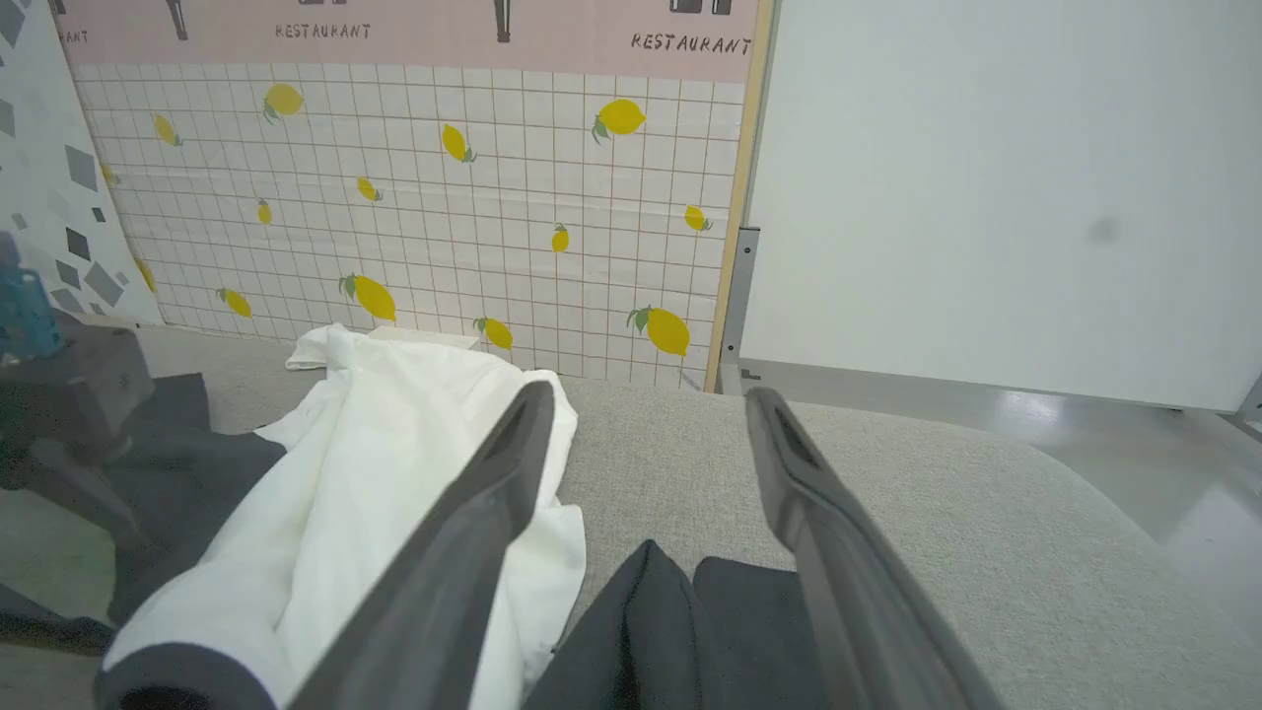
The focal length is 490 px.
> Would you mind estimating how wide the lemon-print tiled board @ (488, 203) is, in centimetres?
~48.2 cm
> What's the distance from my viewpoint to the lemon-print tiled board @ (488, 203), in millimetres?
~868 mm
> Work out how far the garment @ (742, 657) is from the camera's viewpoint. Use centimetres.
~19.6 cm
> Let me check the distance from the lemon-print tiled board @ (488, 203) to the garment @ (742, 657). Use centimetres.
~83.1 cm
